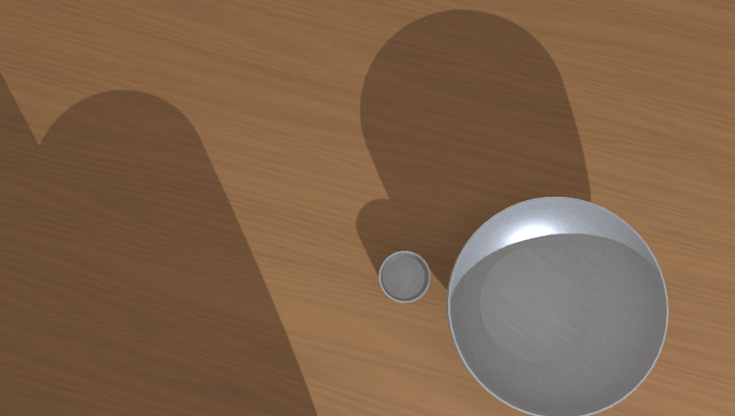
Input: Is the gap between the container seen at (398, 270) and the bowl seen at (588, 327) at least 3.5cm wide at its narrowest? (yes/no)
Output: no
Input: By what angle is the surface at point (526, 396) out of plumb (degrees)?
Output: 27 degrees
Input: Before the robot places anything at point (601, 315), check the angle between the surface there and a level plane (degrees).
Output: 38 degrees
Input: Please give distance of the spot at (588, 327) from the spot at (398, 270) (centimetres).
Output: 13.5cm
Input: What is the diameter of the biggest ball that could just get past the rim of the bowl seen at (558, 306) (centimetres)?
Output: 13.2cm
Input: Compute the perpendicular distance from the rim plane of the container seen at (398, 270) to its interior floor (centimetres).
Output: 1.4cm
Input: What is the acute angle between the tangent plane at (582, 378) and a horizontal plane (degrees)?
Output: 50 degrees
